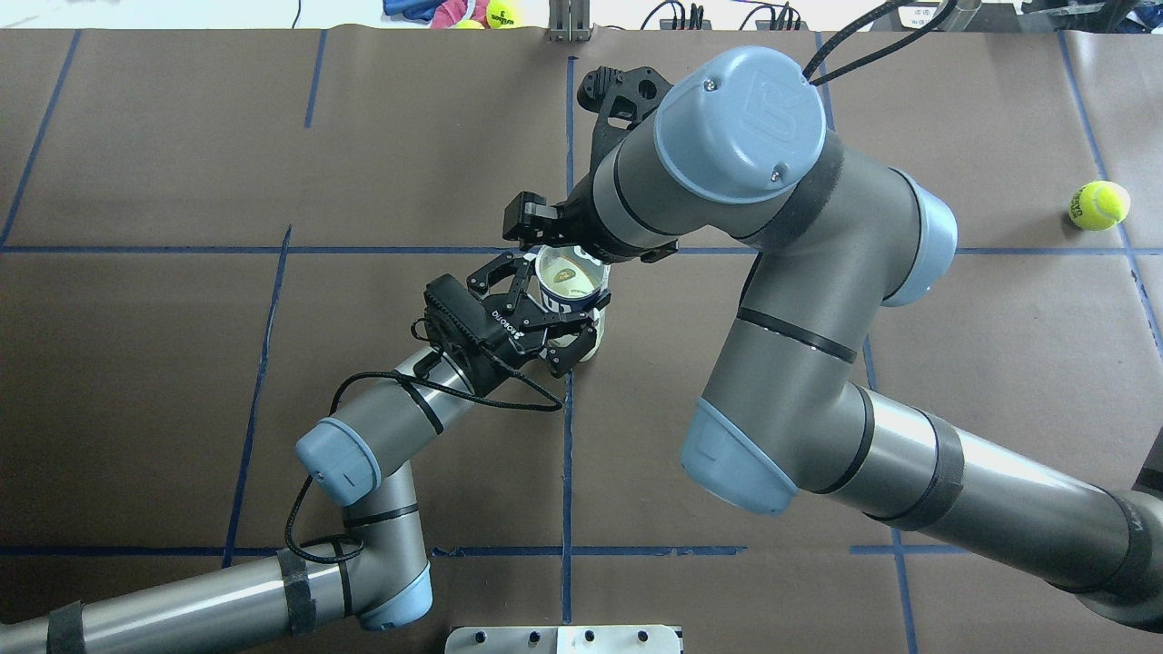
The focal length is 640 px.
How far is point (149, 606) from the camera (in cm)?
53.3
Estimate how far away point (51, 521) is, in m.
0.759
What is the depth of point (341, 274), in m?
0.883
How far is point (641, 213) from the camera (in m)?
0.396
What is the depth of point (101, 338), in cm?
84.7
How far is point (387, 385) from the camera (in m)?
0.572
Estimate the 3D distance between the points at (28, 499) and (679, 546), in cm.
78.3
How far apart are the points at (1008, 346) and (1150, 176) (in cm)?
37.7
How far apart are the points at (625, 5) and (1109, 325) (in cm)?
93.7
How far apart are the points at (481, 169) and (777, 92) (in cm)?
68.7
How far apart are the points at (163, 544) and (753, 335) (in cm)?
75.0
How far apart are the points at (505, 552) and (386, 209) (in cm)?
50.8
